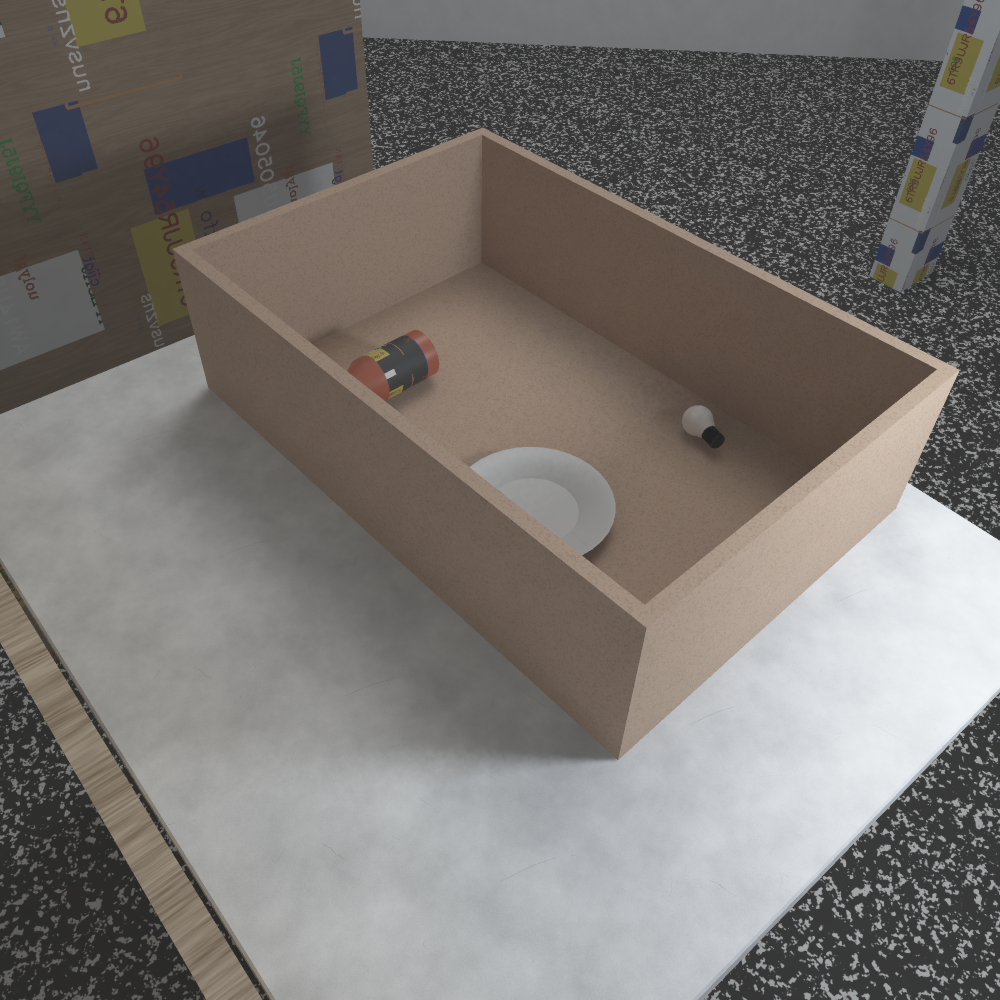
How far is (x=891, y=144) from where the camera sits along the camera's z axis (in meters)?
3.086

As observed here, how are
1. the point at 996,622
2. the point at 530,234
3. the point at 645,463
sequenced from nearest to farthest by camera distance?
the point at 996,622 < the point at 645,463 < the point at 530,234

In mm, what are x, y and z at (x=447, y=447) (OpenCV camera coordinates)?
(-53, -53, 969)

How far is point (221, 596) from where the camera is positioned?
2.739ft

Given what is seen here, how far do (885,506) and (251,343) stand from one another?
0.608m

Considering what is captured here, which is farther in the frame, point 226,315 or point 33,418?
point 33,418

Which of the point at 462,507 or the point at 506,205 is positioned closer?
the point at 462,507

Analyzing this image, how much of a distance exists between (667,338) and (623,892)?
584 mm

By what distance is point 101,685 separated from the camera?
0.770 metres

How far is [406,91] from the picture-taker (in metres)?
3.299

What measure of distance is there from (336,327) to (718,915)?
73.9cm

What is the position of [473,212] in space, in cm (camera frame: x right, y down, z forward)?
(-3.2, -34.7, 115.0)

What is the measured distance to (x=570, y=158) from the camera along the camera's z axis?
297.7 centimetres

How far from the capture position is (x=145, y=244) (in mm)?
1314

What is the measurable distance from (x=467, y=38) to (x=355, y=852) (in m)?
3.553

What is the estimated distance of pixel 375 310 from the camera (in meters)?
1.126

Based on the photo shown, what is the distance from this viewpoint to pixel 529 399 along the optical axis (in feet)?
3.360
